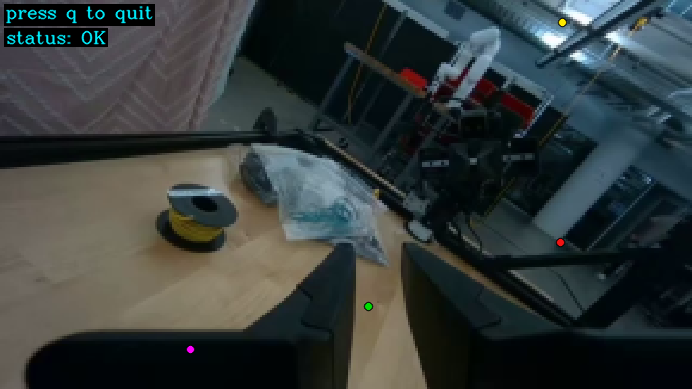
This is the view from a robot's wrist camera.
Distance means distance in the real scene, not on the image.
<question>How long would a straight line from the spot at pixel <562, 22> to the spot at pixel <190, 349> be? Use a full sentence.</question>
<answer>The actual distance between the spot at pixel <562, 22> and the spot at pixel <190, 349> is close to 5.86 m.</answer>
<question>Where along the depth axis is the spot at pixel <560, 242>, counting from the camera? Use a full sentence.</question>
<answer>The z-distance from the camera to the spot at pixel <560, 242> is 5.37 m.</answer>
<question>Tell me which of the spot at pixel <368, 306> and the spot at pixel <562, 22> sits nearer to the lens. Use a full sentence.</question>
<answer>Of the two, the spot at pixel <368, 306> and the spot at pixel <562, 22>, the one nearest the camera is the spot at pixel <368, 306>.</answer>
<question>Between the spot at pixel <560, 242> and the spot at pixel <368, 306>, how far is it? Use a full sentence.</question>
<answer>The Euclidean distance from the spot at pixel <368, 306> to the spot at pixel <560, 242> measures 5.97 m.</answer>
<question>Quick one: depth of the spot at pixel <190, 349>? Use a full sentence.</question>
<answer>The z-distance from the camera to the spot at pixel <190, 349> is 0.03 m.</answer>
